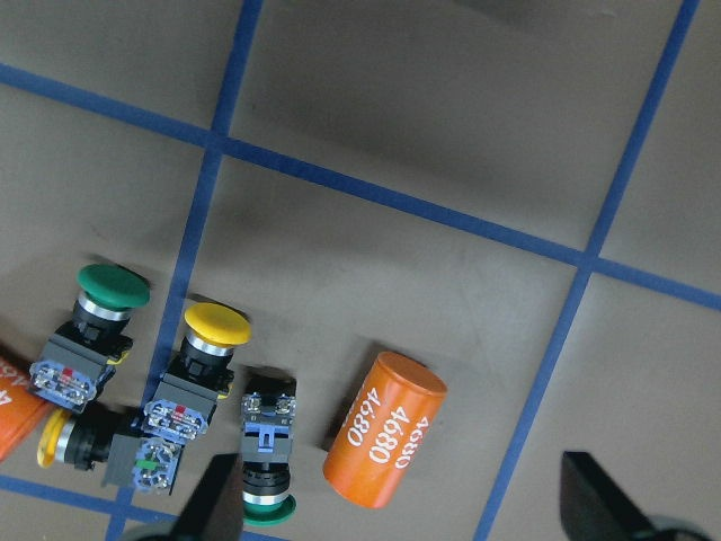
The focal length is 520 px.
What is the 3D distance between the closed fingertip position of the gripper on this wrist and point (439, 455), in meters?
0.202

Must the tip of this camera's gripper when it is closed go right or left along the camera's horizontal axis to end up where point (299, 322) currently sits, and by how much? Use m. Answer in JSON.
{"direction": "left", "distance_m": 0.053}

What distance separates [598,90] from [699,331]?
17.4 centimetres

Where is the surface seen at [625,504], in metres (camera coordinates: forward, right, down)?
(0.116, 0.058, 0.052)

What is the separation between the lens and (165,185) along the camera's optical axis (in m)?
0.298

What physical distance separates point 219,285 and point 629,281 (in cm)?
25.8

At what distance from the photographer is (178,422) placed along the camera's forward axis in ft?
0.966

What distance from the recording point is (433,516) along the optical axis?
1.168 feet

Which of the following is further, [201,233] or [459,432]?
[459,432]

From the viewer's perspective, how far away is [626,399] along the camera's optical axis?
0.352 metres

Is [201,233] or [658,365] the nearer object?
[201,233]

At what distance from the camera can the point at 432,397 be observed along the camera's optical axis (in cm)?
29.2

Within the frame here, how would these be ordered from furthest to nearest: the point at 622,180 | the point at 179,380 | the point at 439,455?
the point at 439,455, the point at 622,180, the point at 179,380

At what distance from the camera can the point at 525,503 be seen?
360 mm

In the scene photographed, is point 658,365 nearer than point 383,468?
No

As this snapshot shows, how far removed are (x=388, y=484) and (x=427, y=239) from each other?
5.71 inches

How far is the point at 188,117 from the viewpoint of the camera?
0.957ft

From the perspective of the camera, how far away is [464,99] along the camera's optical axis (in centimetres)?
30.2

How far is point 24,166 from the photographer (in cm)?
28.9

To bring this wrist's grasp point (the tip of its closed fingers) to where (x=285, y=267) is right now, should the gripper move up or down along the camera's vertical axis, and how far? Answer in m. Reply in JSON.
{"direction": "up", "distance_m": 0.060}

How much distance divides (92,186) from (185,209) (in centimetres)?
5.2

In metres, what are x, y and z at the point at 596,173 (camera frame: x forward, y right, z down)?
(0.318, 0.141, -0.059)

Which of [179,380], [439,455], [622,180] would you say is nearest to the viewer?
[179,380]

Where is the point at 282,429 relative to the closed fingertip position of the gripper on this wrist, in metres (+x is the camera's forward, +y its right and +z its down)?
(0.139, -0.060, 0.033)

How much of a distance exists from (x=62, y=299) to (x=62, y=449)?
0.277 ft

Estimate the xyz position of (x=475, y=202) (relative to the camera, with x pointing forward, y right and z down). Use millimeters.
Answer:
(315, 67, -41)

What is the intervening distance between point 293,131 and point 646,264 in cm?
23.6
